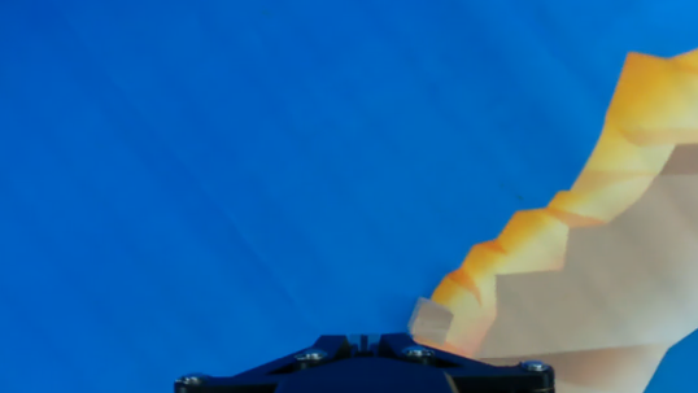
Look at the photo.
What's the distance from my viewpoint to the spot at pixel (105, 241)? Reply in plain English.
35.9 cm, roughly.
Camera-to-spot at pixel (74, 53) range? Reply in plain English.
It's 35.5 cm away.
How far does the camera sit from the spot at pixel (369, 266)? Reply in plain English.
I'd estimate 35.4 cm.
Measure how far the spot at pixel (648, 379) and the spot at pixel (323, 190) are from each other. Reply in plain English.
22.8 cm
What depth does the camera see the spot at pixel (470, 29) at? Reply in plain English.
I'd estimate 34.6 cm.
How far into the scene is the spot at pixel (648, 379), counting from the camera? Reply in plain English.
35.1 cm or so.
